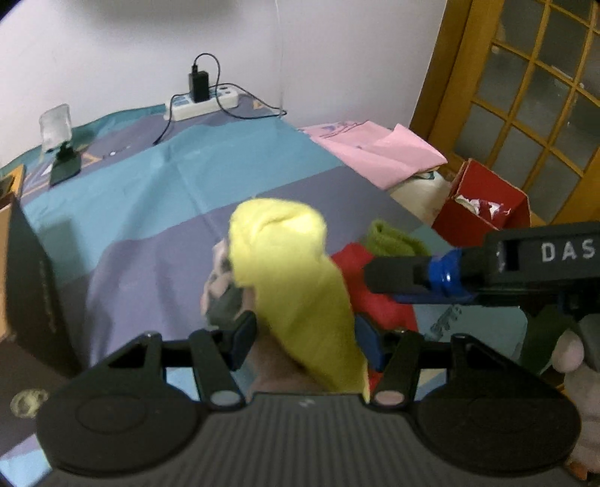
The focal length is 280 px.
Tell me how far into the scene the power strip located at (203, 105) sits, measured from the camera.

About 501 mm.

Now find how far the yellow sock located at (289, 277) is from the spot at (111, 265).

About 212 mm.

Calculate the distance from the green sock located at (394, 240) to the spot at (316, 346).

About 127 mm.

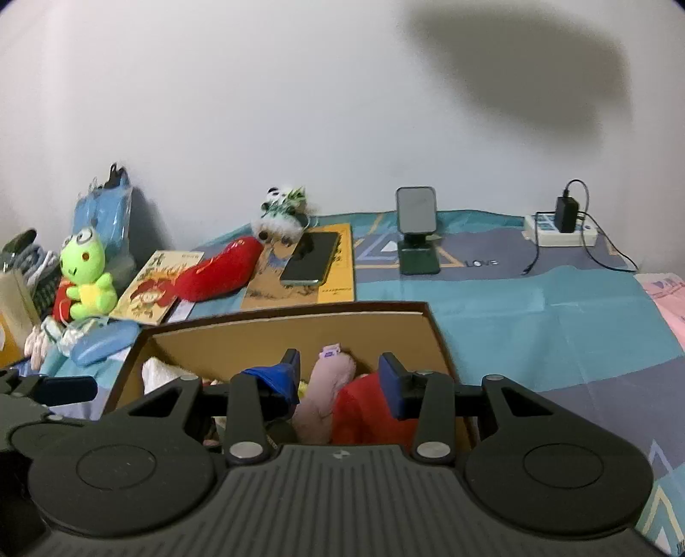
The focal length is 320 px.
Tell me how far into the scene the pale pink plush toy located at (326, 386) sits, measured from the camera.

About 277 mm.

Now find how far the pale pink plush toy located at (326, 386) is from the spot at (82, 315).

About 551 mm.

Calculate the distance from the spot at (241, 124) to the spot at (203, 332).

About 420 mm.

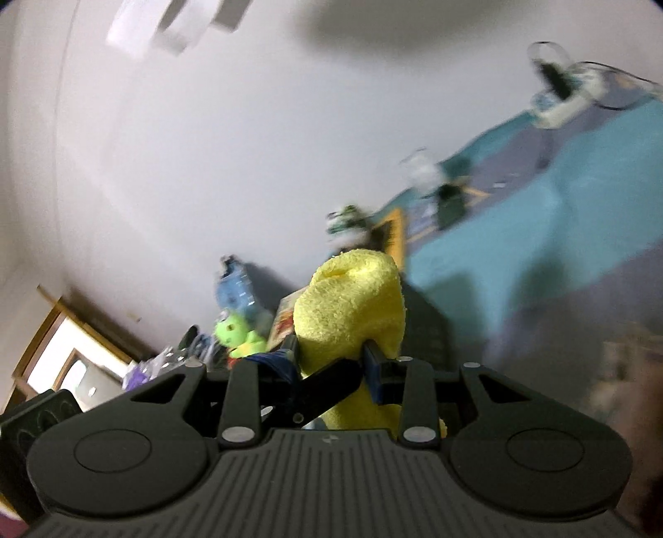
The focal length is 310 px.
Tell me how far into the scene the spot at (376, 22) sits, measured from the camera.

About 418 mm.

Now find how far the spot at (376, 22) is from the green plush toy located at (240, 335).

About 804 mm.

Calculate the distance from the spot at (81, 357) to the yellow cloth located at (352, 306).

About 3964 mm.

